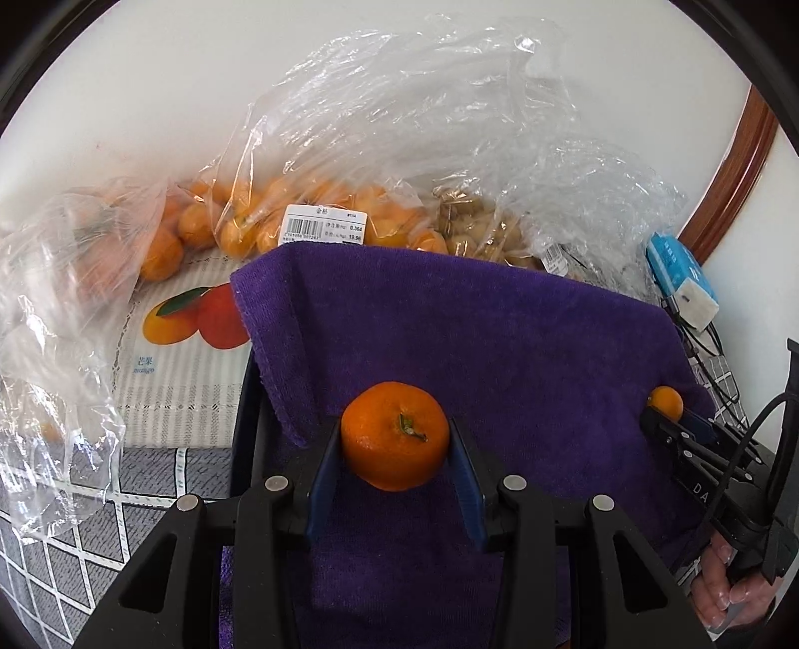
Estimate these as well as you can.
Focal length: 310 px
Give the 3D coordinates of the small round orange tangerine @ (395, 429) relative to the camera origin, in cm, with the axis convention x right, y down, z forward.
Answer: (0.0, 2.8, 10.0)
